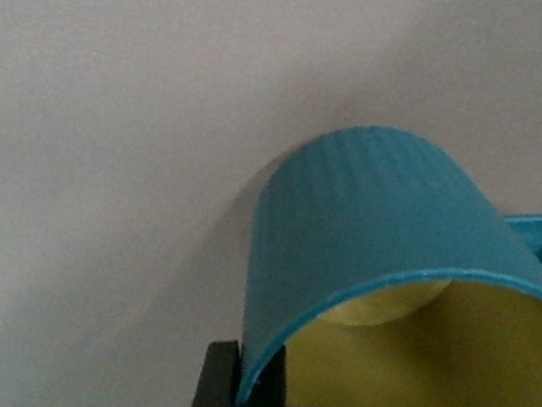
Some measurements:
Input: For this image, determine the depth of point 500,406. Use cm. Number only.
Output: 18.8
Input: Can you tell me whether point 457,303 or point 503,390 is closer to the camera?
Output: point 503,390
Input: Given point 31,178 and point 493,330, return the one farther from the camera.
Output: point 31,178
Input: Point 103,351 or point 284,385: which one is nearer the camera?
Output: point 284,385
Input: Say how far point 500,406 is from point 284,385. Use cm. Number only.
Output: 7.7
